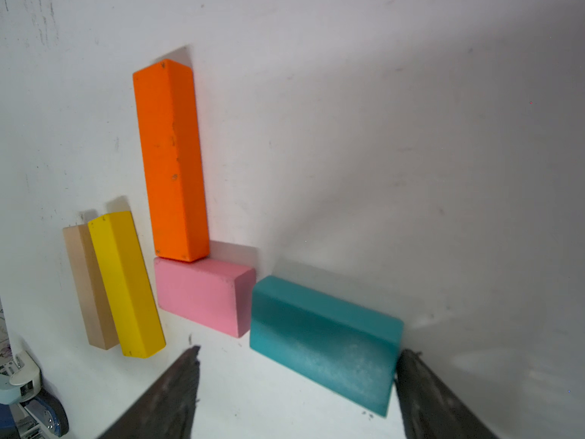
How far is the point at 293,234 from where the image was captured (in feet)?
0.349

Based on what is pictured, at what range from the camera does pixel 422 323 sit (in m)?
0.090

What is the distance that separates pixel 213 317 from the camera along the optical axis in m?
0.121

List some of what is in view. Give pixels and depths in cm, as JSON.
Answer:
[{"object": "short pink block", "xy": [202, 297], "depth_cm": 12.1}, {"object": "short teal block", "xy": [325, 338], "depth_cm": 9.1}]

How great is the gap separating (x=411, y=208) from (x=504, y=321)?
0.042 metres

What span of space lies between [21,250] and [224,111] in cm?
31.5

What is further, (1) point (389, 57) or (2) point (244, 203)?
(2) point (244, 203)

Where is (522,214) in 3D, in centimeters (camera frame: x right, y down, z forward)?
(6.4, -0.1, 7.2)

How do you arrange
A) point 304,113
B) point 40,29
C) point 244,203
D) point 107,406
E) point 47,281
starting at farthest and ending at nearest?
point 47,281
point 107,406
point 40,29
point 244,203
point 304,113

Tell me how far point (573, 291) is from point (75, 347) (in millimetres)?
337

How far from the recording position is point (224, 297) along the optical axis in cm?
11.4

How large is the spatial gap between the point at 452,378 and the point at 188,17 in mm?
170

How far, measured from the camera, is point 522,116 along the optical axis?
6.8 cm

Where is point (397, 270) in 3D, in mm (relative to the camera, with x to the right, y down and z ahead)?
(37, 17, 91)

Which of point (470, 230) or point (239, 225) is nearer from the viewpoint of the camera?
point (470, 230)

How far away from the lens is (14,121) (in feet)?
0.729

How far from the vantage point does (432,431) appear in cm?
7.7

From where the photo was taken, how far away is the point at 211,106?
115 millimetres
